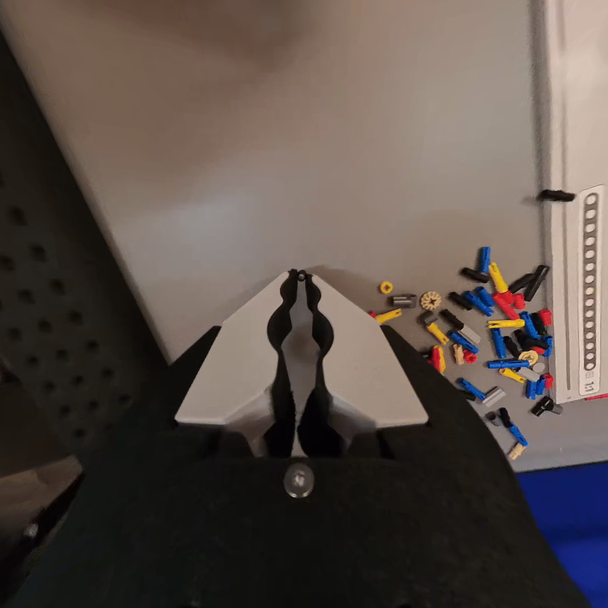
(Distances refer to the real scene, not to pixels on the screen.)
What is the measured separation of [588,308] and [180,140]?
0.905 feet

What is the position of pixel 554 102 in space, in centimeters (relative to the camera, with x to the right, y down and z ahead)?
(13.1, -10.5, 13.3)

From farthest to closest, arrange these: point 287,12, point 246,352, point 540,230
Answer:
1. point 540,230
2. point 287,12
3. point 246,352

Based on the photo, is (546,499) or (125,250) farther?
(546,499)

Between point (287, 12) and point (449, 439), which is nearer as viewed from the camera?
point (449, 439)

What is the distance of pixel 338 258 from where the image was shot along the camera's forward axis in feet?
0.545

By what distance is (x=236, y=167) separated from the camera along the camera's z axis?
152 mm

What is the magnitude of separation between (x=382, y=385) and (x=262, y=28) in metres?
0.180

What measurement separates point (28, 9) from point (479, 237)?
0.275 metres

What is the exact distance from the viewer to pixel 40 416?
0.792ft

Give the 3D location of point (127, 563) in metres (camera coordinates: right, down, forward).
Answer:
(-0.028, 0.041, 0.040)

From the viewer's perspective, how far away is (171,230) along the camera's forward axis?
164mm

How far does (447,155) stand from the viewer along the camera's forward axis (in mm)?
146

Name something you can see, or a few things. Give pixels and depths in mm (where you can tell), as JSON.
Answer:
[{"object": "small black pin", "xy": [301, 275]}, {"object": "loose black pin", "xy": [556, 195], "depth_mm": 141}]

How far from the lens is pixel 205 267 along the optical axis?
0.171 m

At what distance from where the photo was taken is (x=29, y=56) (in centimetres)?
13.8

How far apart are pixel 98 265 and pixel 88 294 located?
0.019m

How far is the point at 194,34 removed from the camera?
0.133 metres
